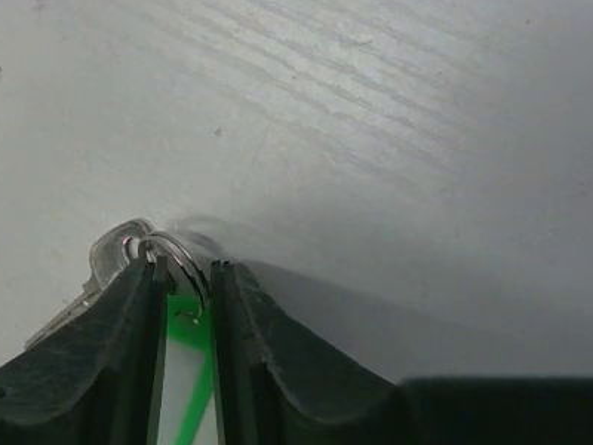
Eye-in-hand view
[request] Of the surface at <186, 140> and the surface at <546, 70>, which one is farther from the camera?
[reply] The surface at <186, 140>
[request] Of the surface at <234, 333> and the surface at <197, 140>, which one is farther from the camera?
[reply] The surface at <197, 140>
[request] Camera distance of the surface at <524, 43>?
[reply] 13.0 cm
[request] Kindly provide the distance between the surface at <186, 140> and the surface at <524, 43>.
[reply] 7.4 cm
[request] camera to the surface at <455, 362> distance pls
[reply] 14.2 cm
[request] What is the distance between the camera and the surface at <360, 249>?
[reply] 14.4 cm
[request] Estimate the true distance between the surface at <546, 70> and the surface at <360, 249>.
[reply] 5.1 cm
